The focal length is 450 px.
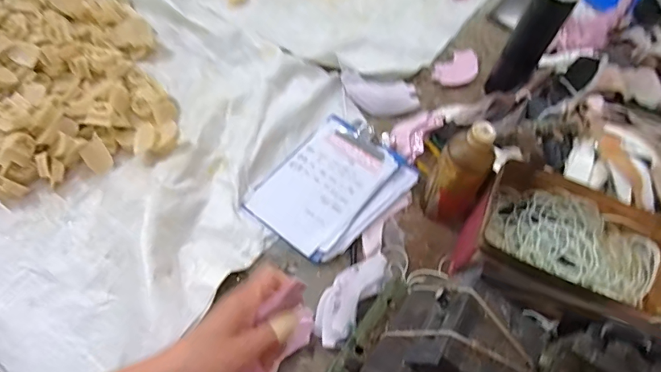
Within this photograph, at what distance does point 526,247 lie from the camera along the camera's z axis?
1.840 ft

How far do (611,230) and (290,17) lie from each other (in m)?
0.665

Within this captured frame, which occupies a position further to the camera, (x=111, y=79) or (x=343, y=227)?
(x=111, y=79)

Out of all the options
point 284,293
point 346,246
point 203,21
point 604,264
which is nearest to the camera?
point 284,293

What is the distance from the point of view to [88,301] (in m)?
0.569

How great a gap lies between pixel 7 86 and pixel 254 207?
45.0cm

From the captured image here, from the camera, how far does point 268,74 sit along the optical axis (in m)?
0.773

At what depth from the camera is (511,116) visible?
751 millimetres

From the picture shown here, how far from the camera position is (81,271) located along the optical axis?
59.0 cm

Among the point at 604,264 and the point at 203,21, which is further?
the point at 203,21

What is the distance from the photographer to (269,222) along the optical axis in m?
0.657

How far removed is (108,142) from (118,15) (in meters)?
0.269

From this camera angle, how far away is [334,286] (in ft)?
1.940

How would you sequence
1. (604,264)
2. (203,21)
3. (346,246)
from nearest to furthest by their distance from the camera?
(604,264), (346,246), (203,21)

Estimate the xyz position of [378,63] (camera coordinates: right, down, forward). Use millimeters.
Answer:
(88, -223, 815)

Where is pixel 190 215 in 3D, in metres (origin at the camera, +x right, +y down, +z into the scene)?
(-0.202, 0.043, 0.641)

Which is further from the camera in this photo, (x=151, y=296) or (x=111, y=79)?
(x=111, y=79)

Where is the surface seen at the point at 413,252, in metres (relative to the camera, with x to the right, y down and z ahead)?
(0.122, 0.097, 0.656)

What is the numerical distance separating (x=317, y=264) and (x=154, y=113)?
349mm

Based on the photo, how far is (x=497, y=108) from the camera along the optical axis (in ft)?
2.496

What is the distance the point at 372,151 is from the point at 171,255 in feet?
1.101

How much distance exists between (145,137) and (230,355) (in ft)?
1.505

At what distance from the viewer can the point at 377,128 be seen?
0.763 meters
